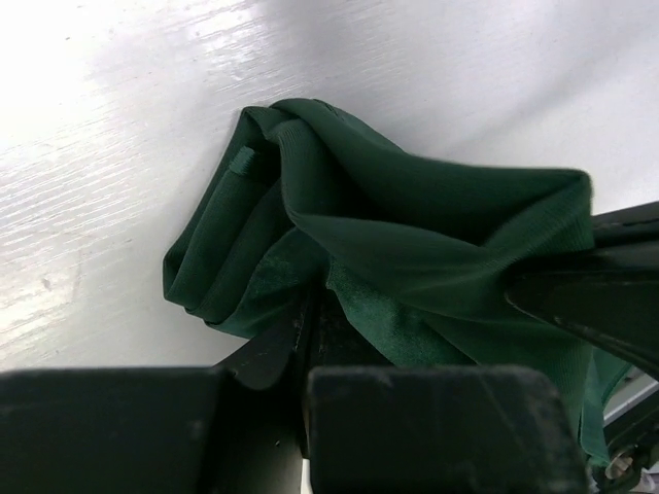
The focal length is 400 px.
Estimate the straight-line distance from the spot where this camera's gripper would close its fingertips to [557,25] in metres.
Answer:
0.141

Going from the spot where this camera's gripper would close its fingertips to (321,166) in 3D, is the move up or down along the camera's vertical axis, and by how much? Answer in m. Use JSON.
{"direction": "up", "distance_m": 0.044}

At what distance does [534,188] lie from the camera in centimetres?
8.9

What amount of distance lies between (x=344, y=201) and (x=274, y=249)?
0.028 metres

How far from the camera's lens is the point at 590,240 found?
79mm

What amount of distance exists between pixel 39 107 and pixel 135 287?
2.22 inches

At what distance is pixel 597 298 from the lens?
0.252 feet

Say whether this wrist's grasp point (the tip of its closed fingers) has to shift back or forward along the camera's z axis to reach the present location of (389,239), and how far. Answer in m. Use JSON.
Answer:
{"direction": "back", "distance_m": 0.038}

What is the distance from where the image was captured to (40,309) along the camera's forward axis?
0.393 ft

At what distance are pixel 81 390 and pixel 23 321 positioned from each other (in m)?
0.113

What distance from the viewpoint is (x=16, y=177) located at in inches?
4.18

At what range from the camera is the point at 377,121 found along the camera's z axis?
0.141 m

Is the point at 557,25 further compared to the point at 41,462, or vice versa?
the point at 557,25

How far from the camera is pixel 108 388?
33mm

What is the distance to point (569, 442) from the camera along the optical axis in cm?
3.1

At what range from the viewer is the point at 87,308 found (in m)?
0.125

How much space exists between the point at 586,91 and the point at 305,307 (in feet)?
0.512

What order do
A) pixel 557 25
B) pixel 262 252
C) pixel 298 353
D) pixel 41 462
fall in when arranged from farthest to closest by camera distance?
pixel 557 25
pixel 262 252
pixel 298 353
pixel 41 462

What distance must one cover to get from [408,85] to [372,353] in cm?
9.8

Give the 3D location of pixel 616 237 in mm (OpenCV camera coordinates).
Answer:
(54, -3, 76)

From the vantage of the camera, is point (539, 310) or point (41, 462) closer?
point (41, 462)

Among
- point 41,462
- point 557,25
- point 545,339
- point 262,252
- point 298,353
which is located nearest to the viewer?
point 41,462

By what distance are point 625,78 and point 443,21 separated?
0.104m

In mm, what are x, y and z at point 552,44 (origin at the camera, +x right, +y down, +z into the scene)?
(87, -82, 158)

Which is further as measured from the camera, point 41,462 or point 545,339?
point 545,339

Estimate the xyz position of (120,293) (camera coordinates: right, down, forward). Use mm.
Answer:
(-67, 13, 128)

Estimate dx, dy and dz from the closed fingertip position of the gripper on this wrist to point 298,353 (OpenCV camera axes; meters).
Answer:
(-0.002, 0.005, -0.063)
